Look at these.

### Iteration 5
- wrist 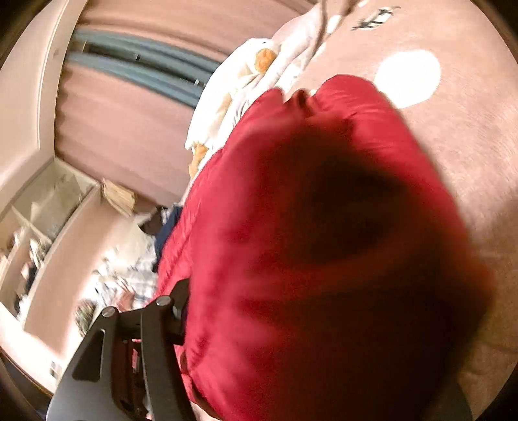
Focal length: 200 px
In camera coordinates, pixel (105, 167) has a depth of 1.38 metres.
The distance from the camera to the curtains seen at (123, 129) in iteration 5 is 1.22 metres.

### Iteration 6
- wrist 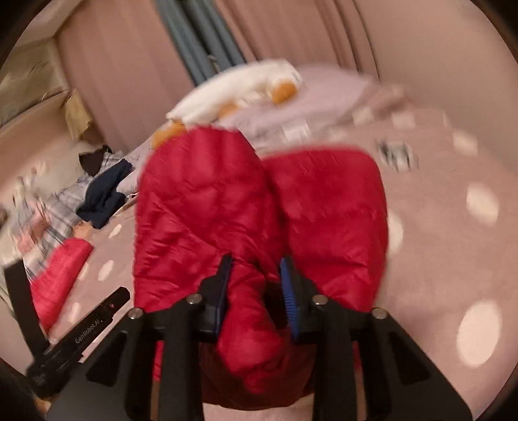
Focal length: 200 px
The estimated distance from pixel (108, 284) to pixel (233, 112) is 0.60 metres.
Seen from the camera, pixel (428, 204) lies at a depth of 0.20 metres.
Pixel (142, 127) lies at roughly 1.26 metres from the camera.

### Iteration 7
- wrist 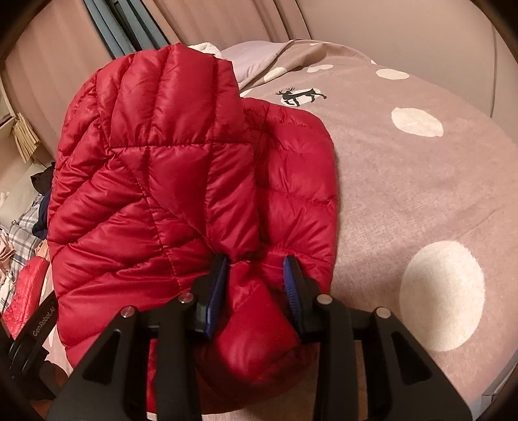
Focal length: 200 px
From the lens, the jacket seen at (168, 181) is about 0.09 metres away.
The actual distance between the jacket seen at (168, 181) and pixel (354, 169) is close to 0.15 metres.
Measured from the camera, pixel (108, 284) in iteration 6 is 0.34 metres away.
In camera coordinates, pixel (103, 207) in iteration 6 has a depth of 0.65 metres.
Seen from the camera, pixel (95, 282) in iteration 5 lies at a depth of 1.05 metres.
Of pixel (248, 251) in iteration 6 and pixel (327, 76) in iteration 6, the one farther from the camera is pixel (327, 76) in iteration 6.
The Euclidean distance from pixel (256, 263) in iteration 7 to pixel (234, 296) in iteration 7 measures 0.03 metres.
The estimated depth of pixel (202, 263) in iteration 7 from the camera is 0.11 metres.
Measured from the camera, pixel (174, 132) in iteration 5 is 1.30 metres away.
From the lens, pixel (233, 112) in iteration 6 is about 0.57 metres away.
